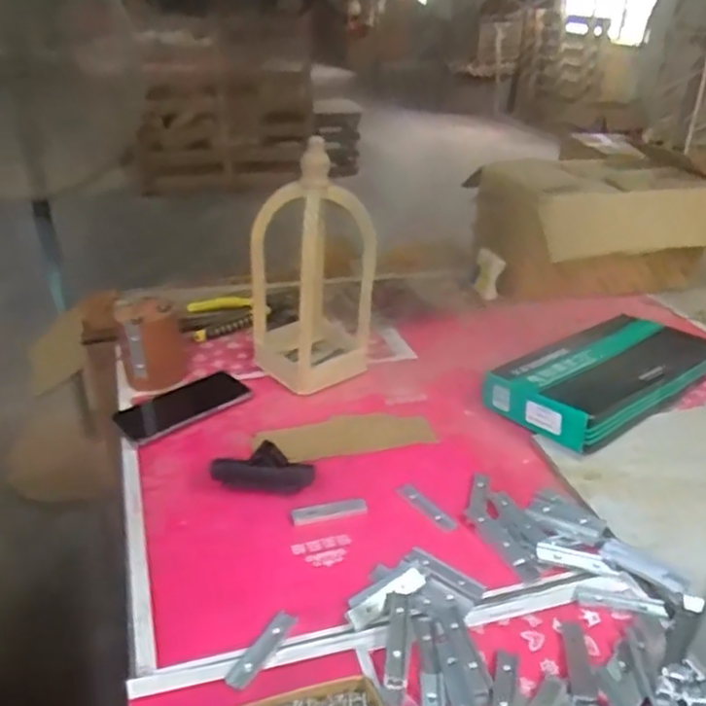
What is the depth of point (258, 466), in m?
0.727
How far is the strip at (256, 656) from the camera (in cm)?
57.1
